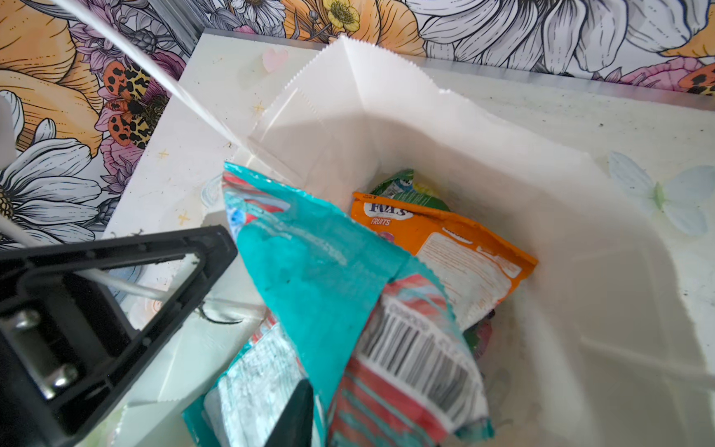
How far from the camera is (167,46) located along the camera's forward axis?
0.544m

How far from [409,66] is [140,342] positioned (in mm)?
162

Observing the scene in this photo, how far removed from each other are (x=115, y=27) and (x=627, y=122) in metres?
0.774

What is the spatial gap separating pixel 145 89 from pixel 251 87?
8.52 inches

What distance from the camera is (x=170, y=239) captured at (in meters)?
0.120

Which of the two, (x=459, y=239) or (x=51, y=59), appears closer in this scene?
(x=459, y=239)

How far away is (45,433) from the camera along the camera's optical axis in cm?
8.5

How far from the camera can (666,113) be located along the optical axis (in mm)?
353

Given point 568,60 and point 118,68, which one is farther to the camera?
point 118,68

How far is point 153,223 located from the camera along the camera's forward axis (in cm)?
46.2

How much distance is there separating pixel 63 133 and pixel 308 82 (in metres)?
0.535

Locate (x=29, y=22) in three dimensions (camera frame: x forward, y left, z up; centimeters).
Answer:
(37.6, 45.1, 25.7)

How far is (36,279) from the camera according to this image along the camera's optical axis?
0.310 ft

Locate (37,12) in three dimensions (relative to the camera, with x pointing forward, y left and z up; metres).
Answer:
(0.380, 0.444, 0.272)

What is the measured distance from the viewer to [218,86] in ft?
1.719

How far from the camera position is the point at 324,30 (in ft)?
1.553

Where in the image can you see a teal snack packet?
[316,265]

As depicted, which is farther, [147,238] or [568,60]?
[568,60]
